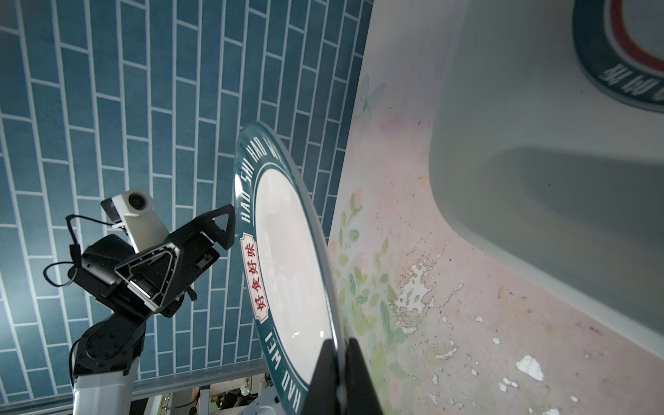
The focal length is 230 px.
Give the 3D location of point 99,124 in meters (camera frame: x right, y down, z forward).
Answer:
(-0.447, -0.160, 0.440)

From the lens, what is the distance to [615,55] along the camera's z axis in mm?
158

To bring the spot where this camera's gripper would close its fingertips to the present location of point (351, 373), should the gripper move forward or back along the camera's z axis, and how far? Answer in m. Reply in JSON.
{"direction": "back", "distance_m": 0.021}

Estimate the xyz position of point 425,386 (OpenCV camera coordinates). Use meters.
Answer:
(0.121, 0.219, 0.320)

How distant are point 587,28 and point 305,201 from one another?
0.812 feet

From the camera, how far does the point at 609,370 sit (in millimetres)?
171

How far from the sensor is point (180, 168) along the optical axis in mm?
513

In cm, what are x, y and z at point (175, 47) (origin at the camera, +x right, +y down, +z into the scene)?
(-31.0, -30.1, 44.7)

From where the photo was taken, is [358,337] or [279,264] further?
[358,337]

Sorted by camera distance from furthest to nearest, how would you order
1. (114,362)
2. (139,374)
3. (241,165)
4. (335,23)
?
1. (139,374)
2. (335,23)
3. (114,362)
4. (241,165)

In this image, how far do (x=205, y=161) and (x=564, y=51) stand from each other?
0.590 metres

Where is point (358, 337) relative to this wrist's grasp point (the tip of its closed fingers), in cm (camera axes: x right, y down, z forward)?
(4.6, 18.3, 38.5)

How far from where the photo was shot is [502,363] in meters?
0.235

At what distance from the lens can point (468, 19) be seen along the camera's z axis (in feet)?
0.618

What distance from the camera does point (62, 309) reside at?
20.08 inches

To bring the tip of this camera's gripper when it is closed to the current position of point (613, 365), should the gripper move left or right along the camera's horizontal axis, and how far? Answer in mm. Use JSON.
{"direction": "right", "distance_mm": 203}

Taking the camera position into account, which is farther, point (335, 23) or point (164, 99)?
point (335, 23)

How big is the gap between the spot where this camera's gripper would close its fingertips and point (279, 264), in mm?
88

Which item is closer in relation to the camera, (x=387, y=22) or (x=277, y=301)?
(x=277, y=301)

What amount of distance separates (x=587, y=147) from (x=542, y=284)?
0.128m

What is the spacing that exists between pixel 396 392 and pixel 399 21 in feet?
1.920

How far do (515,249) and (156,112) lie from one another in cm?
60.9

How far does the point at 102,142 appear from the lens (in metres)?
0.449

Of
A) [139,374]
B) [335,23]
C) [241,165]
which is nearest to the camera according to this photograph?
[241,165]

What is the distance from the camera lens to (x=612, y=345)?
0.170 metres

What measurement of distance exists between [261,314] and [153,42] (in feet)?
1.720

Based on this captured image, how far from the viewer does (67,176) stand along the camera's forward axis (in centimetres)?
44.6
